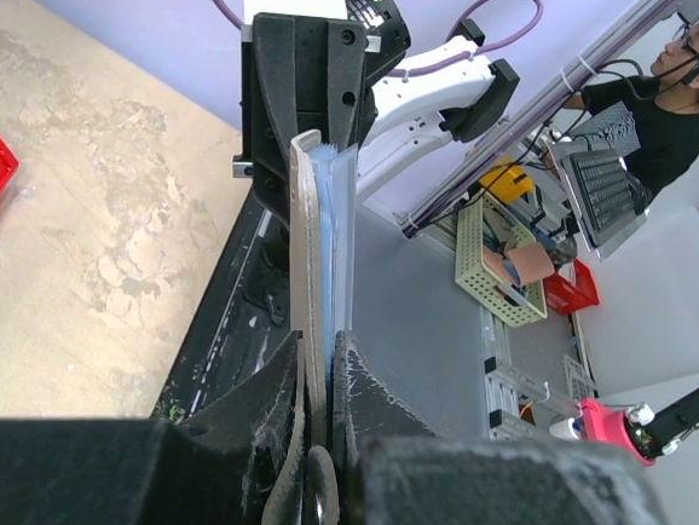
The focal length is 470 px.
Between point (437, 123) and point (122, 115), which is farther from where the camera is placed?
point (122, 115)

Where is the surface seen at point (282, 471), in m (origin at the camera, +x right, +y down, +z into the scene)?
(-0.010, 0.031, 0.070)

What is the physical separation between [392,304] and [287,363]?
76.1 cm

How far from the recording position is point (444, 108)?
524 mm

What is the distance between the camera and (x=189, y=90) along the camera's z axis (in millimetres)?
874

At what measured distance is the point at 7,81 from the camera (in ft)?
2.094

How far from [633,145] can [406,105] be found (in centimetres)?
147.5

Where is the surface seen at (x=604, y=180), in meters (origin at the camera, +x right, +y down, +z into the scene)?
(0.436, -0.140, 0.799)

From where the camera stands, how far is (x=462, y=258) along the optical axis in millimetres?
1046

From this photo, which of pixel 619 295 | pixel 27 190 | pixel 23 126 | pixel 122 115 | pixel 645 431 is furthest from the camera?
pixel 619 295

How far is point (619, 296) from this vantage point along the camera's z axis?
3123mm

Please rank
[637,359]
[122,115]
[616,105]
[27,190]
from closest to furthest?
[27,190] → [122,115] → [616,105] → [637,359]

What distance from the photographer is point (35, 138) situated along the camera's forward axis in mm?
617

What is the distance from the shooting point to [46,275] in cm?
53.2

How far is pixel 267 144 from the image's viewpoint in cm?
26.8

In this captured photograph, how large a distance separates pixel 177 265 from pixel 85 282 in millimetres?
120

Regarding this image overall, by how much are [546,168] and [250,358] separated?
25.92 inches

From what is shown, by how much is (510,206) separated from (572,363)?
6.870ft

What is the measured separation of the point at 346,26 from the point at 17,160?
53.8cm

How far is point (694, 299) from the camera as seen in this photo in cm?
268.4

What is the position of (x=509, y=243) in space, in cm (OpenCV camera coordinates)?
(37.0, -4.3, 108.7)

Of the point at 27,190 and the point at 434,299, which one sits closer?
the point at 27,190

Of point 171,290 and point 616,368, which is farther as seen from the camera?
point 616,368
